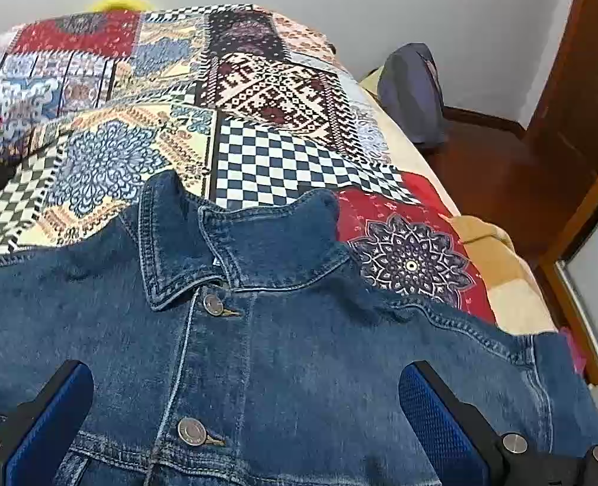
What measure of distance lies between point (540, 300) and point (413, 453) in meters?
0.237

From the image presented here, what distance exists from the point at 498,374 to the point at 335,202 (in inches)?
7.45

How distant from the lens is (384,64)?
1371mm

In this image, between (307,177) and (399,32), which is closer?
(307,177)

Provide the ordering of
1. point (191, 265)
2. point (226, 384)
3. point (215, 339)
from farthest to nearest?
point (191, 265) > point (215, 339) > point (226, 384)

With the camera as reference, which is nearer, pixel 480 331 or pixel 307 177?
pixel 480 331

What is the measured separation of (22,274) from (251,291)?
17.3 centimetres

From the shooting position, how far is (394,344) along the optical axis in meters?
0.254

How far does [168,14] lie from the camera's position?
2.087 feet

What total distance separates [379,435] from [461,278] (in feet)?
0.556

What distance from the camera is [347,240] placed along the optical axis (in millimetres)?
335

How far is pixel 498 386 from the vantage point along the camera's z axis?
0.732 feet

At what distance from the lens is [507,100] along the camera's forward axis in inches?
65.72

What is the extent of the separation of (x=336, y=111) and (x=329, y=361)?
0.408 metres

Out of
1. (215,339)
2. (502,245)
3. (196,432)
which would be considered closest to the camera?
(196,432)

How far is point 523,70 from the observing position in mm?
1525

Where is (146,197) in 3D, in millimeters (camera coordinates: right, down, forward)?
(-112, -35, 252)

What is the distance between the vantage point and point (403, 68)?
4.313 ft

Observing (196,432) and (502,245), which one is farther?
(502,245)

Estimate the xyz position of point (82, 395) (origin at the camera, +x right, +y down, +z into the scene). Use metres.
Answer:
(-0.062, 0.044, 0.086)

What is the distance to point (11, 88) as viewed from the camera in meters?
0.413

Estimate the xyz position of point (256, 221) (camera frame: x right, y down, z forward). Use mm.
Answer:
(-34, -17, 294)

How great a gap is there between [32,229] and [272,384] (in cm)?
24.3
